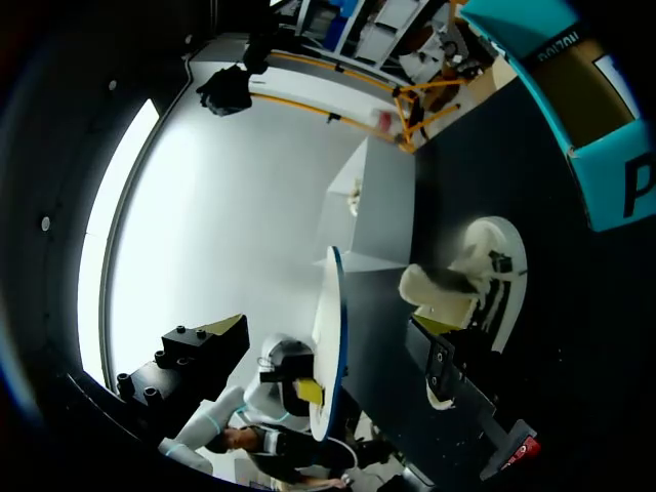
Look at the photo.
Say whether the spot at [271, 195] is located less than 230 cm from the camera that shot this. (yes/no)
yes
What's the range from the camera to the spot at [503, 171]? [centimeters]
around 23.5 cm
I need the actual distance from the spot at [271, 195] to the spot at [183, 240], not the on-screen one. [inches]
around 30.9 in
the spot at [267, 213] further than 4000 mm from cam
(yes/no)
no
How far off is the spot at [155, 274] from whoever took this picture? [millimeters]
around 1296 mm
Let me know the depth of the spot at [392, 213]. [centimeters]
around 45.2 cm
